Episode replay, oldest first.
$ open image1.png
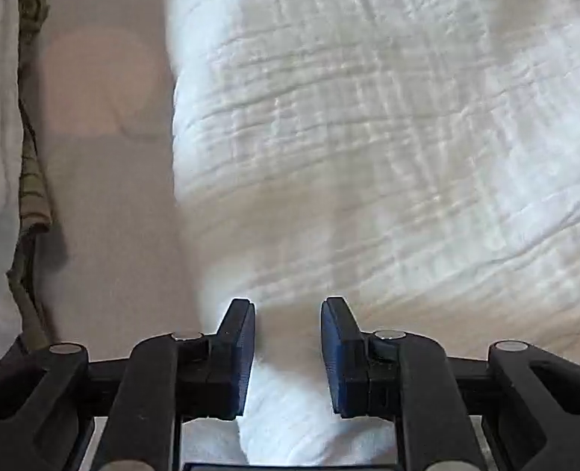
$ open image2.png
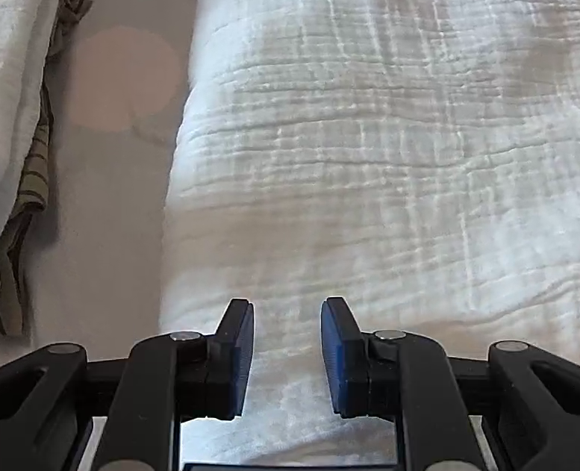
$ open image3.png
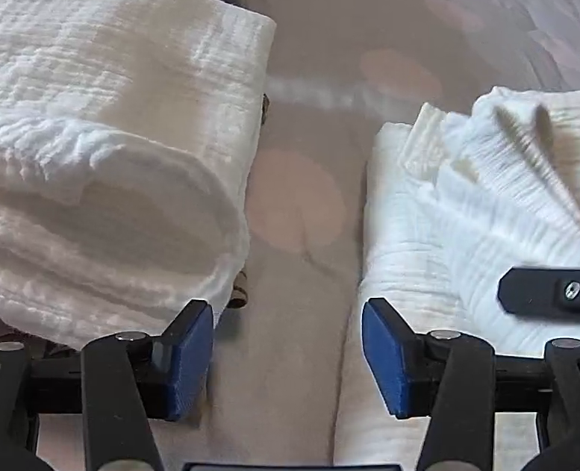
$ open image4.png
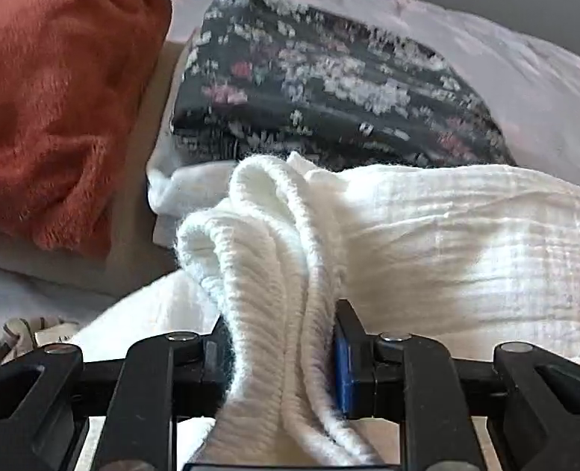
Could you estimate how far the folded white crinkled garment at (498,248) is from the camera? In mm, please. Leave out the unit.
152

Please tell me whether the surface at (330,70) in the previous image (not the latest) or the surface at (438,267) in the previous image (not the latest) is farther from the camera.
surface at (330,70) in the previous image (not the latest)

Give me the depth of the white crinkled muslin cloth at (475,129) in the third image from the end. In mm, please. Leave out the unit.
219

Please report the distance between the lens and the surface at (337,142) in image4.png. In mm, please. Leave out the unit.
311

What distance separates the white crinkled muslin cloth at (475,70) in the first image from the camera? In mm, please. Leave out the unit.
215

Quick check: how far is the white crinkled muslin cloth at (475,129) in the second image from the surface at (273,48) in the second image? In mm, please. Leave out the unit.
91

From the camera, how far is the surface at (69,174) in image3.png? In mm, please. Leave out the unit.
163

